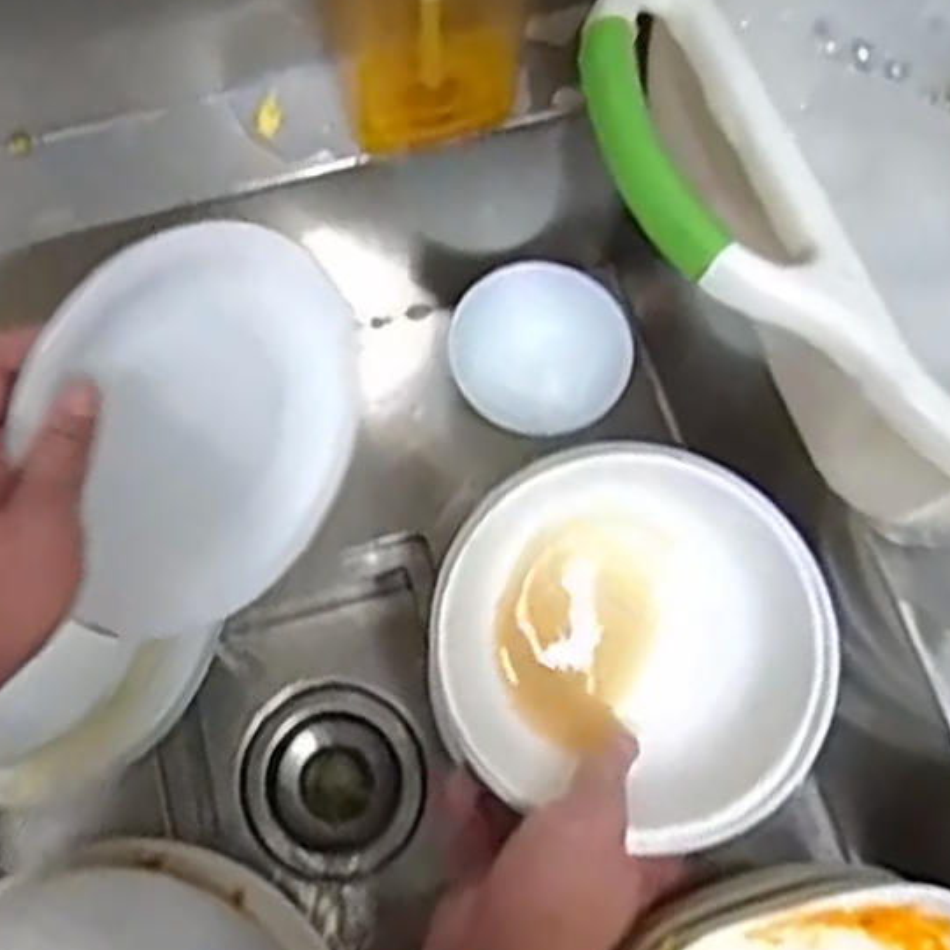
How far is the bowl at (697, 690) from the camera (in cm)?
59.6
